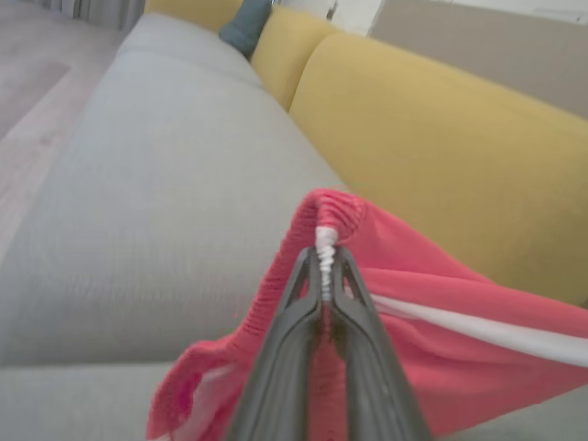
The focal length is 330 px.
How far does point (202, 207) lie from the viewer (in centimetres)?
45.1

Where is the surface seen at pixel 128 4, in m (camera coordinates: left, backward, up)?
(1.313, -2.733, 1.720)

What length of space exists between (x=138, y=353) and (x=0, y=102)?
132.6 centimetres

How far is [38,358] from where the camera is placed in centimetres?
32.5

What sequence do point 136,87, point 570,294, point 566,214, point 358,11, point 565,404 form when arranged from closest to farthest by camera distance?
point 565,404 → point 566,214 → point 570,294 → point 136,87 → point 358,11

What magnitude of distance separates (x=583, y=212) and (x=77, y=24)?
126.38 inches

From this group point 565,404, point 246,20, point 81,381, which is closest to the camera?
point 81,381

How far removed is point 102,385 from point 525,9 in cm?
155.3

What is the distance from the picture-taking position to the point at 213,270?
15.33 inches

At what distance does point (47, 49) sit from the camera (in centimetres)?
182.4

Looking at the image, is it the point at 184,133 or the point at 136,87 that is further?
the point at 136,87

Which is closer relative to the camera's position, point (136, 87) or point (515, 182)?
point (515, 182)

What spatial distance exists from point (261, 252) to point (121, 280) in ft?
0.524

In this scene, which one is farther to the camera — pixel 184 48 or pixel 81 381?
pixel 184 48

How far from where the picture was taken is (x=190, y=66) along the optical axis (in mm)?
1106

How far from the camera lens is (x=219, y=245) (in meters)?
0.414

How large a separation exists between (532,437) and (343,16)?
1947 mm

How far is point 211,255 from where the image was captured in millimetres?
400

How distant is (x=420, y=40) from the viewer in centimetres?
119.3

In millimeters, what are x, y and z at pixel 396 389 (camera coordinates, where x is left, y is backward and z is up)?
(-19, -58, -31)

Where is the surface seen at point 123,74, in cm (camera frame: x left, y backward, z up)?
(41.3, -84.0, 35.5)

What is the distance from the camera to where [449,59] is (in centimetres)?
104.7

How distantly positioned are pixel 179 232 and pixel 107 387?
7.70 inches
